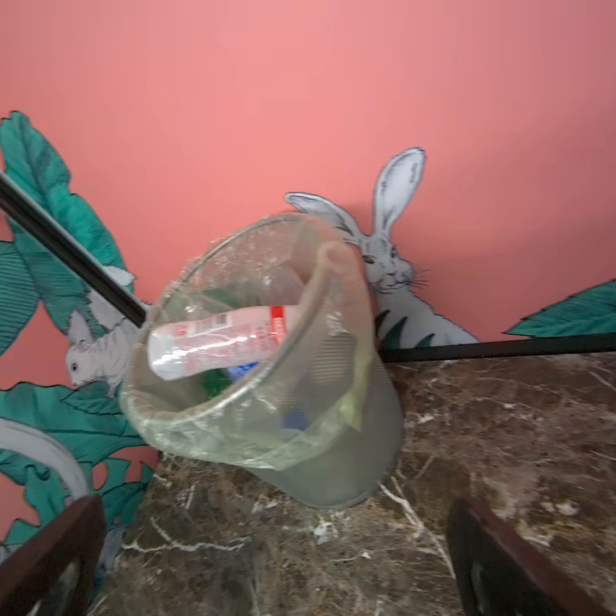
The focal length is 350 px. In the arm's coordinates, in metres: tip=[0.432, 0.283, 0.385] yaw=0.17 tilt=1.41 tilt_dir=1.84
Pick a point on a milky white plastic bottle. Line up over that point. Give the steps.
Milky white plastic bottle: pixel (234, 339)
Where the gripper would land: below the image
Error right in the image ~ -0.100 m
Error up in the image ~ 0.222 m
Image right, in the arm's axes = (cos(yaw), sin(yaw)) = (cos(0.17), sin(0.17)) = (0.986, 0.169)
Image up, in the arm's axes = (-sin(yaw), cos(yaw)) = (-0.169, 0.986)
Move = error right * image right + error up * image up = -0.100 * (0.986, 0.169) + 0.222 * (-0.169, 0.986) = (-0.136, 0.202) m
New position = tip + move = (0.432, 0.283) + (-0.136, 0.202) = (0.296, 0.485) m
Length of the move = sqrt((-0.136)**2 + 0.202**2) = 0.244 m
Lined up before the move (within 0.02 m)? 0.244 >= 0.02, so no
